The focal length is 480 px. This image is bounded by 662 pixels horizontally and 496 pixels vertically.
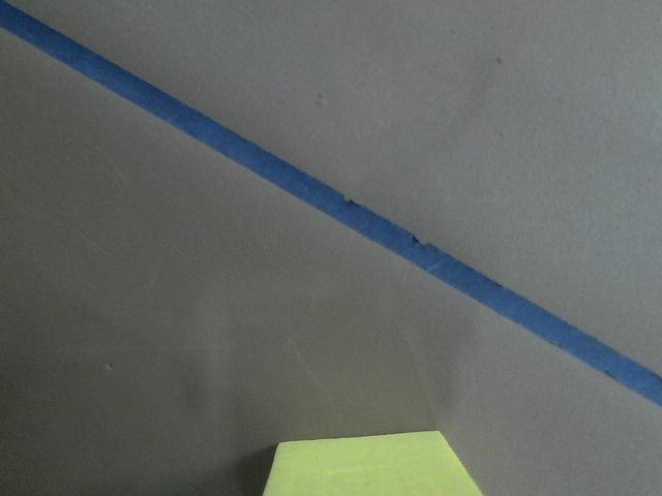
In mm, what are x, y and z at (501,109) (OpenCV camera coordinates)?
(66, -55, 186)

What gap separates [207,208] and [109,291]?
0.162 ft

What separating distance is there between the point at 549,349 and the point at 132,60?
19.6 centimetres

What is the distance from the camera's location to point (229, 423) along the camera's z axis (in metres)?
0.180

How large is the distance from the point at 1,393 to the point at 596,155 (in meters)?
0.245

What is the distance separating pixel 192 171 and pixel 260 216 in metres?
0.032

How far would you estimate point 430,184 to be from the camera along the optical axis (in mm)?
185

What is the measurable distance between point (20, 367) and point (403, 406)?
0.147 metres

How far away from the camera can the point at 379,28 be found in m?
0.188

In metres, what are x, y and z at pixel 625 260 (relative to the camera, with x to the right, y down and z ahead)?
(0.112, 0.004, 0.182)

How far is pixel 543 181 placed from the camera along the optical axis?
0.184m

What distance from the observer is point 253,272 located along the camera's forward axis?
0.183 meters

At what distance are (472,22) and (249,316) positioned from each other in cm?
14.4

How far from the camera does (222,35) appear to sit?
0.189m

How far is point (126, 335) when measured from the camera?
0.599 ft

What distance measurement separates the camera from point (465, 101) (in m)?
0.186

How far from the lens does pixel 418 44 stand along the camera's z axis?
0.188m

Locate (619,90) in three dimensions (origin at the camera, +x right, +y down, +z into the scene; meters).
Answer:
(0.112, -0.062, 0.186)
